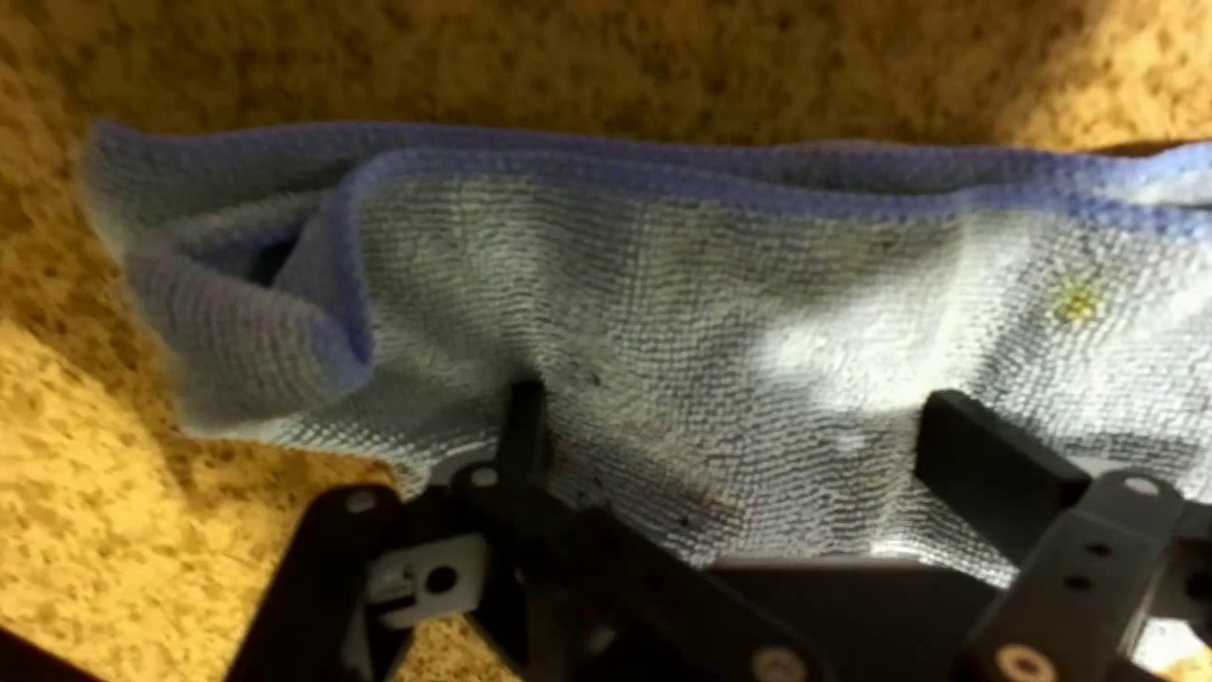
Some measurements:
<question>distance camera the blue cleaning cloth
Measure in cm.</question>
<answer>14.5 cm.</answer>
